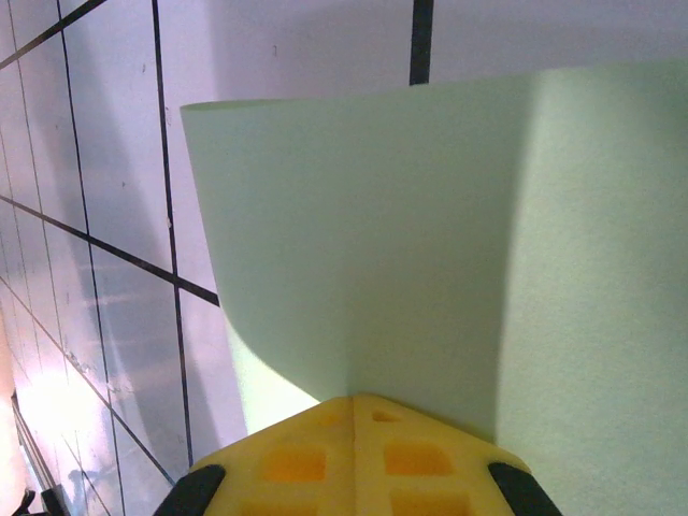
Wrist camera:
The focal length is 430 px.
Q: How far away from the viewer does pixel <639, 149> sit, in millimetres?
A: 52 mm or so.
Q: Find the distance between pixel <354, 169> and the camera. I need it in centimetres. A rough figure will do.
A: Estimated at 8 cm.
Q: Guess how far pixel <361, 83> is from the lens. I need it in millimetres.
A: It's roughly 80 mm from the lens.
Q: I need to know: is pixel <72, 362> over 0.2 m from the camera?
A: Yes
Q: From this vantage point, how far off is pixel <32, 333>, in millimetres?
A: I'd estimate 395 mm.
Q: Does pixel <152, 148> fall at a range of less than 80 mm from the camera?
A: No
